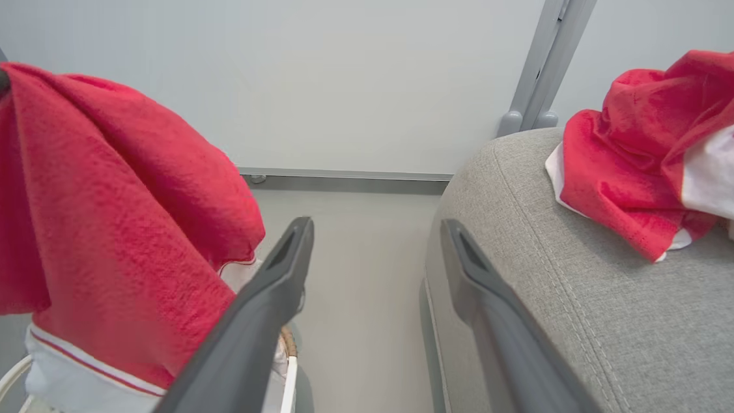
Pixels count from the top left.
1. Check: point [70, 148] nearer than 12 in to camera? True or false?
true
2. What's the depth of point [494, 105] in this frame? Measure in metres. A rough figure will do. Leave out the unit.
0.62
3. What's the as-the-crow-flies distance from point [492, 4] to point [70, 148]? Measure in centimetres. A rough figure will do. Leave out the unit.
57
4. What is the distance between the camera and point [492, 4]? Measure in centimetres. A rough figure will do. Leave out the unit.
50
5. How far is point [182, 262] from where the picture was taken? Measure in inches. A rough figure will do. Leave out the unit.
7
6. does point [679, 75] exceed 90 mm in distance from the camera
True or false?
true
